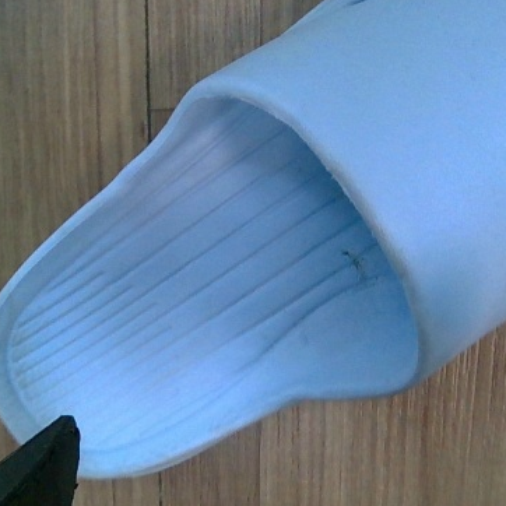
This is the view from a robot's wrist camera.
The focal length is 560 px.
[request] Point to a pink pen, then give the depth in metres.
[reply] not in view
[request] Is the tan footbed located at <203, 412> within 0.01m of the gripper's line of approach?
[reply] not in the image
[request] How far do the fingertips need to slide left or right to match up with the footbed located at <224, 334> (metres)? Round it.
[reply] left 0.02m
